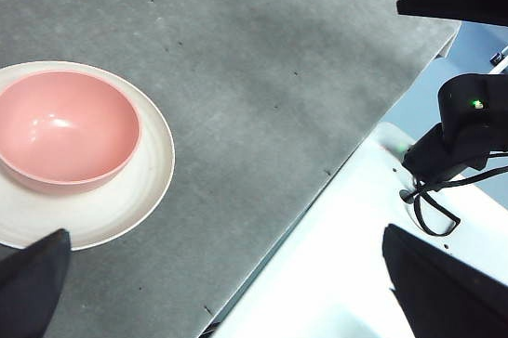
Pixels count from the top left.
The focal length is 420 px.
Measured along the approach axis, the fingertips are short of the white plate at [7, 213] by 0.200 m.
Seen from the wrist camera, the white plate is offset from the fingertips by 0.182 m left.
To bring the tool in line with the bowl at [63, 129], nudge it left.
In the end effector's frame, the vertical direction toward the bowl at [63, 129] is down.
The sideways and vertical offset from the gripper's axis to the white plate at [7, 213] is 0.182 m left and 0.110 m down.
